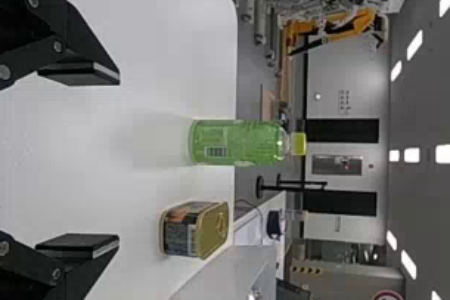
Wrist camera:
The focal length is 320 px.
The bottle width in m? 0.055 m
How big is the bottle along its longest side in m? 0.152 m
